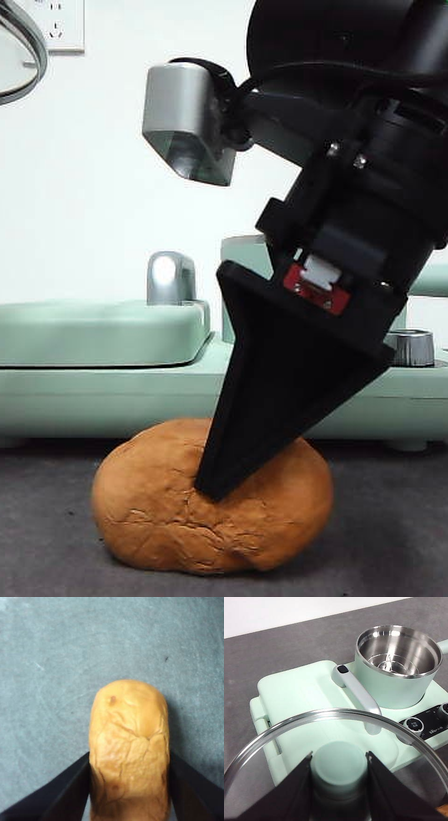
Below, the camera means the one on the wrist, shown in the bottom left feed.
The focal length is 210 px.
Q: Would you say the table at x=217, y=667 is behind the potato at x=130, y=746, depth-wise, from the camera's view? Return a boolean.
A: true
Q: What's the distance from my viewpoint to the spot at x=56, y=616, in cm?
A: The depth is 17.8 cm.
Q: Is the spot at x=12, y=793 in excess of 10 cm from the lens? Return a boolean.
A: true
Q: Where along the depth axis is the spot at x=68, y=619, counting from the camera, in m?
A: 0.176 m.
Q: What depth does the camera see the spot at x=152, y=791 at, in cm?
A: About 9.8 cm.
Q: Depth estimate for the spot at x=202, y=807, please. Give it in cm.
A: 7.1 cm, roughly.
